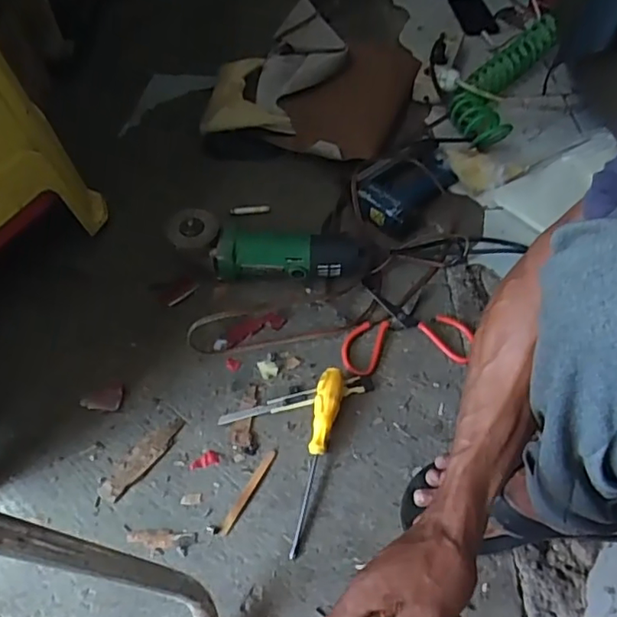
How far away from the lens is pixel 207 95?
1.091 meters

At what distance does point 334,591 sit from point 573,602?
247 millimetres

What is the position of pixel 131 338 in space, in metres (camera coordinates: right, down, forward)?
(-0.236, 0.040, 0.769)

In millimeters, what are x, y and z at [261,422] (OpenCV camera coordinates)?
(-57, 140, 696)

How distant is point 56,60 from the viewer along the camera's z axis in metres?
0.994

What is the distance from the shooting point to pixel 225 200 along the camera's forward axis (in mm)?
904

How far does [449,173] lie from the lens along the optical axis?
3.077ft

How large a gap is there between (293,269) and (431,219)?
265mm

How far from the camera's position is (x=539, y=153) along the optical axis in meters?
1.017

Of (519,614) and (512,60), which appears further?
(512,60)

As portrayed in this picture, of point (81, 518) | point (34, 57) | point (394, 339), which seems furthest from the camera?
point (34, 57)

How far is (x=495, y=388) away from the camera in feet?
1.412

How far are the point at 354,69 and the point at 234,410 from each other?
788mm

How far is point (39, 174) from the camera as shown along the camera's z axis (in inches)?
29.04

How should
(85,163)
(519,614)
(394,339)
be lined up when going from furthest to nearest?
(85,163), (394,339), (519,614)

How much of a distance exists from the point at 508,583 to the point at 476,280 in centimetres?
42.7

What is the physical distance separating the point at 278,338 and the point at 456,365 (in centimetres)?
24.0

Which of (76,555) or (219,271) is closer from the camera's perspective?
(76,555)

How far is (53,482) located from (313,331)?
1.185ft

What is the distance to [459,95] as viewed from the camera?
1045mm

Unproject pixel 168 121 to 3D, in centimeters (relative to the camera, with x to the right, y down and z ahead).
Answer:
(-24.8, -33.0, 104.3)

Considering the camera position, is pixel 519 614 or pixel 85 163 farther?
pixel 85 163

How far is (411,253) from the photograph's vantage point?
84.7cm
